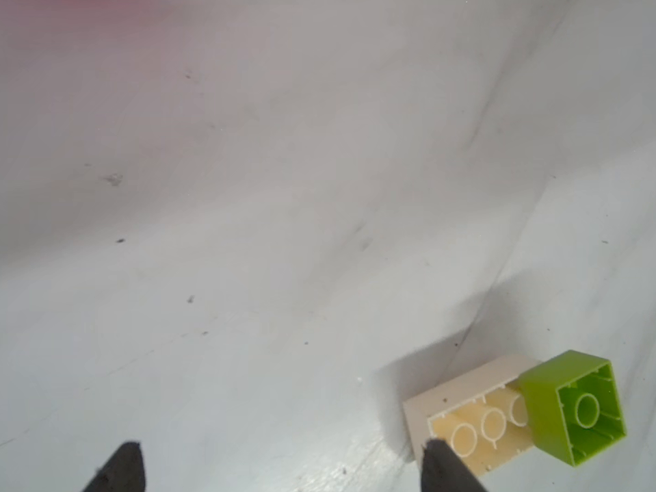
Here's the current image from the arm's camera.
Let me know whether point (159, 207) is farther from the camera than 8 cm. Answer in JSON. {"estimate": true}
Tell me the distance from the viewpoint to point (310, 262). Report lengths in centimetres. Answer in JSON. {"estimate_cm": 19.6}
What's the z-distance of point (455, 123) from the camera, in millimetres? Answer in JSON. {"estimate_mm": 222}
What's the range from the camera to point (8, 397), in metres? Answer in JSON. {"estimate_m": 0.155}
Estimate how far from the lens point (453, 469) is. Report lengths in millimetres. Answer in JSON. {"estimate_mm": 88}
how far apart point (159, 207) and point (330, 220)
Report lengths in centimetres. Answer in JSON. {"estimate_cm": 7.1}
